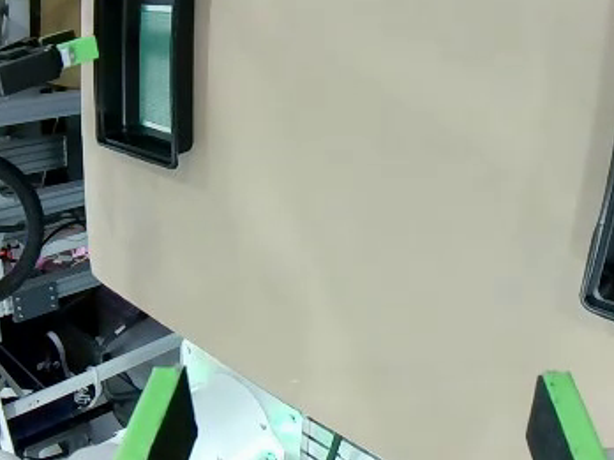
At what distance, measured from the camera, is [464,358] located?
1.371 feet

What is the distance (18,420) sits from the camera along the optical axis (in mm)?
2480

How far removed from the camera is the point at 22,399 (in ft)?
6.368

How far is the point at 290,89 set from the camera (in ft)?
1.533

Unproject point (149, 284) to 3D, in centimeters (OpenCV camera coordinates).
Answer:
(-17.4, 6.0, 68.0)

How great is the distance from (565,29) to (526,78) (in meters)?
0.038

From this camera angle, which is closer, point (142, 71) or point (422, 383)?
point (422, 383)

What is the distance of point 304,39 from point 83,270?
163.1cm

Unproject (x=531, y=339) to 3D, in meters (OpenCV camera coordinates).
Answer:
(0.141, 0.070, 0.378)

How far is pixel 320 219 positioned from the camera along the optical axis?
0.479m

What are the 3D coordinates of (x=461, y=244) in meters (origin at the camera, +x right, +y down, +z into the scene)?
(0.099, 0.009, 0.399)

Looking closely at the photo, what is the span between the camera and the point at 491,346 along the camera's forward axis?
0.401 meters

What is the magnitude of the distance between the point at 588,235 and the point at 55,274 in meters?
1.732

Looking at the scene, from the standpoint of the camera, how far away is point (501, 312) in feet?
1.279

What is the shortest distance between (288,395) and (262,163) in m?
0.211

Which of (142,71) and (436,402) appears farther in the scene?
(142,71)

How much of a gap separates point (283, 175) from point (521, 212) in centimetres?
20.0

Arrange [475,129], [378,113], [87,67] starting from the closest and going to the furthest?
[475,129], [378,113], [87,67]

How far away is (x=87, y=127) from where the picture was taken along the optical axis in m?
0.694

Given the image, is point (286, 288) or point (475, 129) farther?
point (286, 288)

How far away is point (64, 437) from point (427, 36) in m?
2.786

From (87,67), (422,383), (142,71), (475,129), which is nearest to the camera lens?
(475,129)

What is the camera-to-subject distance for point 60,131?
86.23 inches
